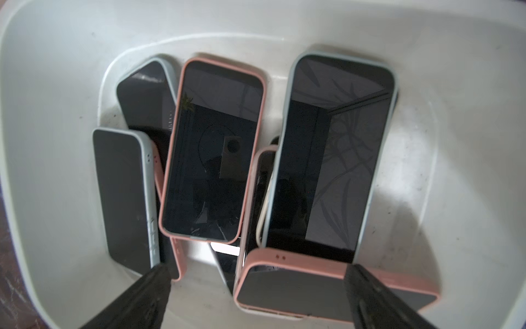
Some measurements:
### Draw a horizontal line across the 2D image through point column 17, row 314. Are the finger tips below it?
No.

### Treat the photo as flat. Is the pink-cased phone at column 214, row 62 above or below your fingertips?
Above.

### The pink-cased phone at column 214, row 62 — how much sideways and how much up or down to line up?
3.8 cm to the left; 9.1 cm up.

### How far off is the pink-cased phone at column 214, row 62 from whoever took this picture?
15.7 cm.

